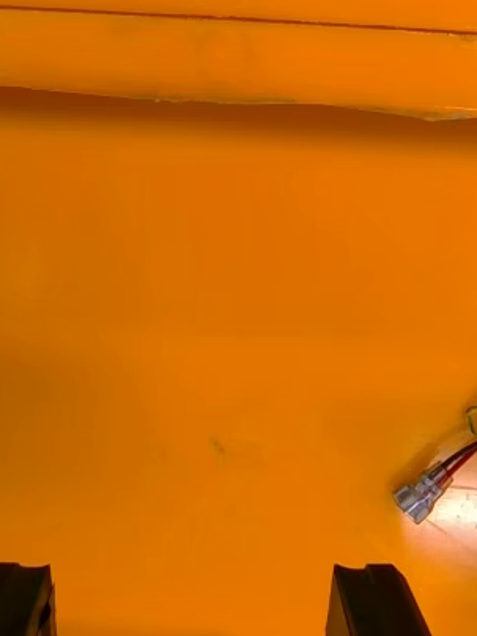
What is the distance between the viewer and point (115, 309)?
0.215 m

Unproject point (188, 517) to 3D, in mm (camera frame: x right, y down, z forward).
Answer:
(-20, 79, 250)

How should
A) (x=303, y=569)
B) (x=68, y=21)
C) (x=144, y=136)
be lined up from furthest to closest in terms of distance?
(x=303, y=569), (x=144, y=136), (x=68, y=21)

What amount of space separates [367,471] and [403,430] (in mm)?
22

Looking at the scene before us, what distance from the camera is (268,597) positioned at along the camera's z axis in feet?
0.875

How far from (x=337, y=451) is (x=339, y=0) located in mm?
156

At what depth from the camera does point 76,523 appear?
0.829ft

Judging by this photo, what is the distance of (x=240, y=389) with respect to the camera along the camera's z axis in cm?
22.7

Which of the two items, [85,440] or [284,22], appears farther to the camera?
[85,440]

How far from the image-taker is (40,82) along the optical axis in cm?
15.0

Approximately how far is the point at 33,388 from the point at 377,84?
15.7 centimetres

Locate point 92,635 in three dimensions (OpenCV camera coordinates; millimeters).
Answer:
(-65, 140, 277)

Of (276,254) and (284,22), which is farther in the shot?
(276,254)

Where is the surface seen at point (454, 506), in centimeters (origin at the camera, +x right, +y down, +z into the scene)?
(8.2, 7.2, 24.7)

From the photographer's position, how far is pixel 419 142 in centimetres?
19.2

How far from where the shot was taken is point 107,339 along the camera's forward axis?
0.219 metres

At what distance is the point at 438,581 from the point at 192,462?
4.44 inches

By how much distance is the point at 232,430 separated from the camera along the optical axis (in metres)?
0.234

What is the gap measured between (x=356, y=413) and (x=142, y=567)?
112 millimetres

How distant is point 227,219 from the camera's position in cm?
20.2

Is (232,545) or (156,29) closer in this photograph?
(156,29)

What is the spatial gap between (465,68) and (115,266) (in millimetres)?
121

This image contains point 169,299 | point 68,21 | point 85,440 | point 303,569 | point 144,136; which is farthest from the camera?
point 303,569
